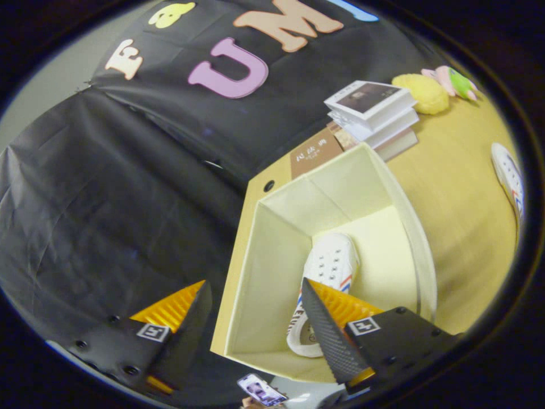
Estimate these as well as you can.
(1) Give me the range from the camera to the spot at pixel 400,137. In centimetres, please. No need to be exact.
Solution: 32 cm
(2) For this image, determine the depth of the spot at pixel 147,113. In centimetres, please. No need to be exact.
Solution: 72 cm
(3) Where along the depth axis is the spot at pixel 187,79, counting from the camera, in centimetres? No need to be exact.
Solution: 62 cm
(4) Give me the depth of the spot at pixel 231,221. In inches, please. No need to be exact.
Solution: 39 in
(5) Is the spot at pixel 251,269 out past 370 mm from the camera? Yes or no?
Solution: no
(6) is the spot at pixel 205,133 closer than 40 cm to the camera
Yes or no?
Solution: no
